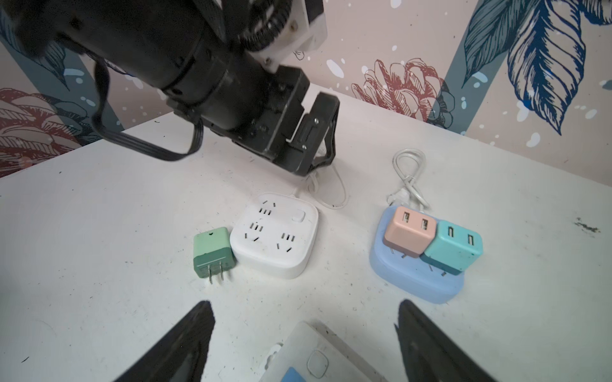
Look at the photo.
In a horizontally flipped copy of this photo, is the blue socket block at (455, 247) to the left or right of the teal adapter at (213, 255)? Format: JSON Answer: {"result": "left"}
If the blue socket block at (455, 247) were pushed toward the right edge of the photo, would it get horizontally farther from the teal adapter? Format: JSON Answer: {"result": "yes"}
